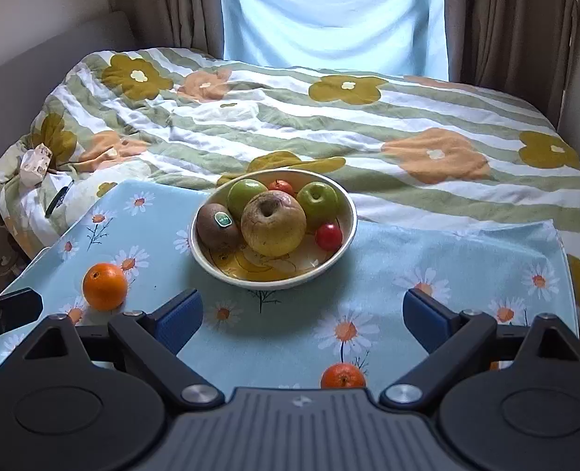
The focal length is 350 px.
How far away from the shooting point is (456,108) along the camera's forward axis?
3.217ft

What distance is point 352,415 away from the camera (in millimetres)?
54

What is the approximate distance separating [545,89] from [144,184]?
147.6 centimetres

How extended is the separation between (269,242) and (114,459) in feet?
1.046

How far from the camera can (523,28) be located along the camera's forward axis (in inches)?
37.33

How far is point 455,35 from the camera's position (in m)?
1.129

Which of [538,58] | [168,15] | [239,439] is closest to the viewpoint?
[239,439]

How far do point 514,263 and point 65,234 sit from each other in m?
0.599

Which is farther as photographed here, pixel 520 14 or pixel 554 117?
pixel 554 117

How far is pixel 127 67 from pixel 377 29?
3.621 ft

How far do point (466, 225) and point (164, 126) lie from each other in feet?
3.223

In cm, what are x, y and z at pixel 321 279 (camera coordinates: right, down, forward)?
(3.4, 4.8, 37.5)

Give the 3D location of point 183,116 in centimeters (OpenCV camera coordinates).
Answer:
(-36.8, -40.4, 110.7)

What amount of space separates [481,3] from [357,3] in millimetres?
559

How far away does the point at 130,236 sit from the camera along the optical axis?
45.3 centimetres

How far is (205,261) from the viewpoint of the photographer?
14.42 inches

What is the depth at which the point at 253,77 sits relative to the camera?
1.217 meters

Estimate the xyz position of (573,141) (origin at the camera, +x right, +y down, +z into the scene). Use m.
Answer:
(1.058, -0.330, 0.939)

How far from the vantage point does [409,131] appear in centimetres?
91.3

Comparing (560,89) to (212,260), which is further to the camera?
(560,89)

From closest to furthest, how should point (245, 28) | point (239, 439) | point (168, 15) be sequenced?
point (239, 439), point (168, 15), point (245, 28)

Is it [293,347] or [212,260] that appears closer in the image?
[293,347]

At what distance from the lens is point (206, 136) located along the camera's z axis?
3.305 ft
